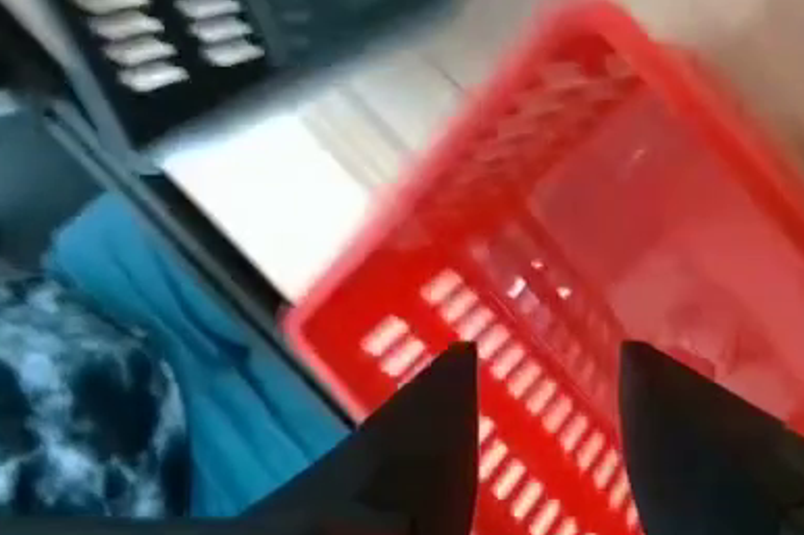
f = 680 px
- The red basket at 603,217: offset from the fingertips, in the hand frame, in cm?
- Right 1.6 centimetres / up 0.6 centimetres / forward 6.5 centimetres
